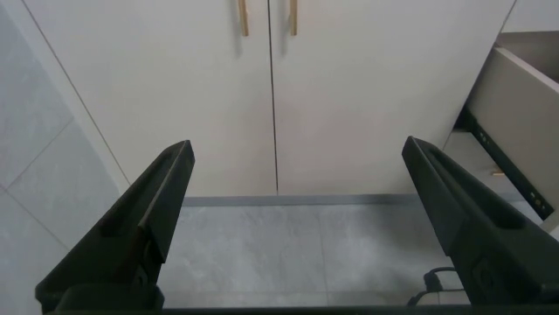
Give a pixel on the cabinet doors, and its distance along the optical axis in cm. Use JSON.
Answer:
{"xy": [261, 87], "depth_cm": 56.8}

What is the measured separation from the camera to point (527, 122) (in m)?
0.452

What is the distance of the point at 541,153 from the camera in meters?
0.435

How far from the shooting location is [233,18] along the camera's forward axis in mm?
476

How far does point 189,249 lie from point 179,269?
62 mm

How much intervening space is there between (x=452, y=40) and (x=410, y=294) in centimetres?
58.5

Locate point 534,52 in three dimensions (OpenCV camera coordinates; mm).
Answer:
(495, -216, 531)

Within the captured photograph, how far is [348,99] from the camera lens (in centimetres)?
58.7

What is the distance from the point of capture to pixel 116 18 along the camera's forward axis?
47.1 centimetres

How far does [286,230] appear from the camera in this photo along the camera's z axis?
83.6cm

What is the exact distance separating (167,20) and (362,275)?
725 mm

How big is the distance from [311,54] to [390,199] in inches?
22.21

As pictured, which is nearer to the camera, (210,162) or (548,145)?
(548,145)

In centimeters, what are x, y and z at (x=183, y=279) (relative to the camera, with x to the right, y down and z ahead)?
(-25.2, 30.6, 73.4)

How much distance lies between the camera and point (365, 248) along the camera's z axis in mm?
785

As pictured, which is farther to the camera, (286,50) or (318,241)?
(318,241)

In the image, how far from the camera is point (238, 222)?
0.860 meters
